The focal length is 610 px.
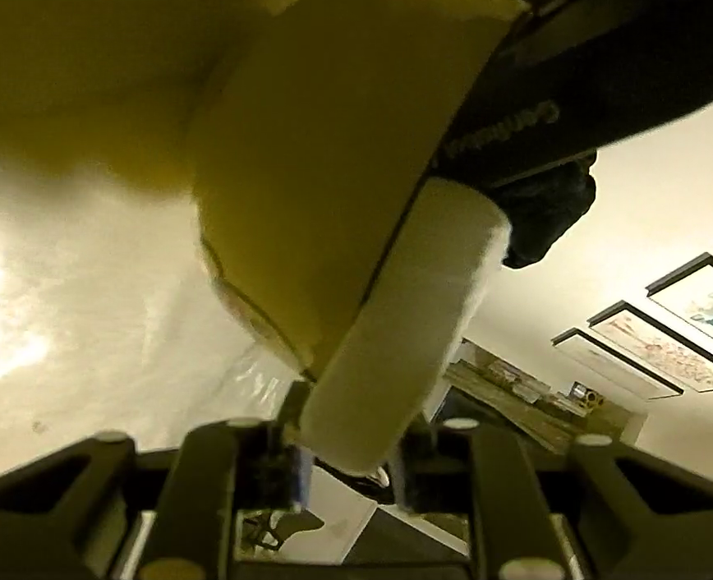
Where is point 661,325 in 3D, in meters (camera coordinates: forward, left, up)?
(2.300, -1.255, -0.164)

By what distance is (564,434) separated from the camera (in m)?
4.572

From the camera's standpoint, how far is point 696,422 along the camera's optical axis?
3143 millimetres

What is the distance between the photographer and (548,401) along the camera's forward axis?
444.4cm

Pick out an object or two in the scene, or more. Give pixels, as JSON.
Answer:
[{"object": "white rectangular foam sponge", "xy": [403, 307]}]

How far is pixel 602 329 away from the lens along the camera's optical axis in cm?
275.7

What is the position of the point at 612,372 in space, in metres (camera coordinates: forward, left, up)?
(3.268, -1.458, -0.488)

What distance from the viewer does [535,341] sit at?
3576mm

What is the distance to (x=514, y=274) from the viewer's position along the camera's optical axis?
9.173 feet

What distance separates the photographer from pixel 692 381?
2645mm

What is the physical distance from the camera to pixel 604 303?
8.100ft
